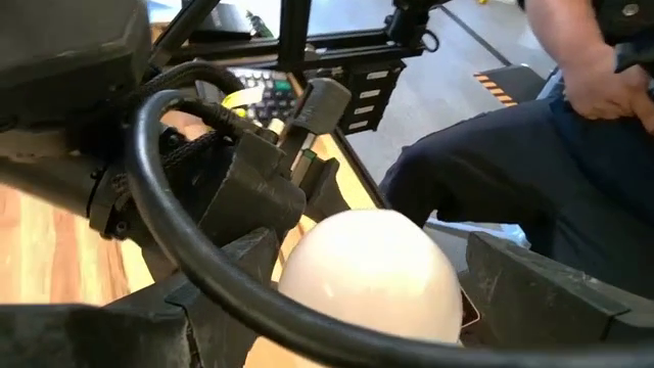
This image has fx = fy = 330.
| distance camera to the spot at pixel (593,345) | 59 millimetres |
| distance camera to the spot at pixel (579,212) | 390 millimetres |
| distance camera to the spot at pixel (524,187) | 423 millimetres |
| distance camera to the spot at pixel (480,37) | 1799 millimetres |
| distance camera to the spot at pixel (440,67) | 1586 millimetres |
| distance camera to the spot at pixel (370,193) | 359 millimetres |
